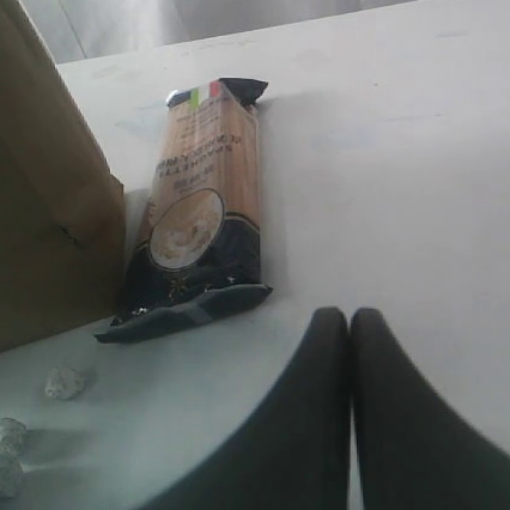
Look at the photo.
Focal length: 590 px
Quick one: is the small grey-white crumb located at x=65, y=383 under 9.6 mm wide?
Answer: no
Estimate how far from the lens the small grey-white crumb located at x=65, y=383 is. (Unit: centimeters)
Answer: about 32.8 cm
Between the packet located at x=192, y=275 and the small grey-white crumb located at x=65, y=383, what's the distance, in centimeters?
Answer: about 8.9 cm
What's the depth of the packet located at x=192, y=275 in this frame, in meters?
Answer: about 0.336 m
